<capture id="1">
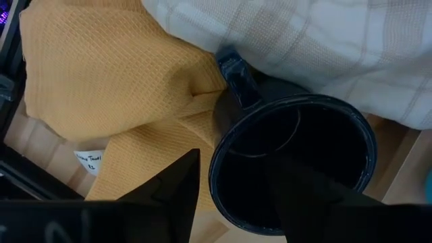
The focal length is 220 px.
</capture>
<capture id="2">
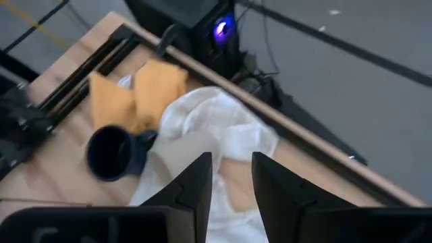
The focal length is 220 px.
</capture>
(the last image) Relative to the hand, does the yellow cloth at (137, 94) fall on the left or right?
left
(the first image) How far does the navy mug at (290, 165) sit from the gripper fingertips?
0.031 metres
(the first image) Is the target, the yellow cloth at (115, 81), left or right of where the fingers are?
left
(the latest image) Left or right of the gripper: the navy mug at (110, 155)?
left
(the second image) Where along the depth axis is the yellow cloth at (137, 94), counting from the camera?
0.479 metres
